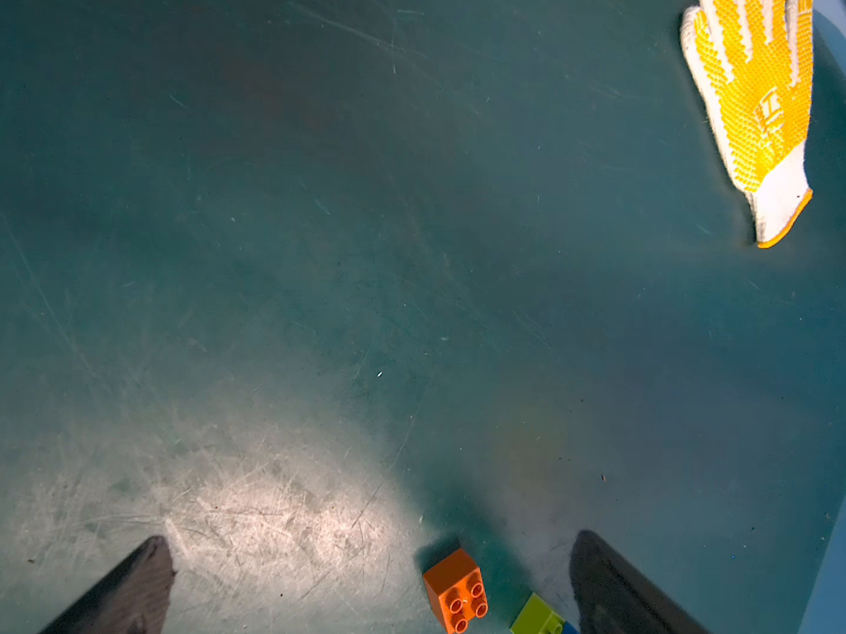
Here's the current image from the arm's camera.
- What planar nudge makes the fingers point straight at the yellow glove (centimetres)?
- The sideways and vertical offset from the gripper's axis to the yellow glove is 26.9cm right and 11.2cm up.
- How far is the orange brick displaced vertically from the end effector's aim, in the end effector frame (centimetres)?
- On the wrist cam picture, the orange brick is away from where the fingers aim, vertically, by 16.4cm down.
- Is the orange brick to the gripper's left or to its right?
- With respect to the fingers, the orange brick is located on the right.
- How deep is the yellow glove relative to the fingertips, in the gripper's pointing direction (centimetres)?
- To be level with the yellow glove, the gripper must still advance 26.9cm.
- How far away along the pointing direction is the orange brick from the gripper fingertips (centimetres)?
- The gripper's remaining advance to be level with the orange brick is 8.1cm.
